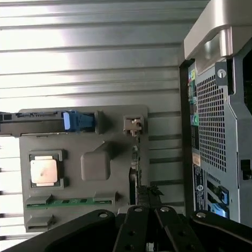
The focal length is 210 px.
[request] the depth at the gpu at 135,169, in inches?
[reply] 11.3
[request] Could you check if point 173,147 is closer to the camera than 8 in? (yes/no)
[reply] no
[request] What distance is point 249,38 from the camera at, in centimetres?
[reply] 19.6
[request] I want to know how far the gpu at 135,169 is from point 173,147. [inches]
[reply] 4.2
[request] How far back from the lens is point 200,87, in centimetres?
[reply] 29.3
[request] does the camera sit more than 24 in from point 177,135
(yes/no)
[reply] no
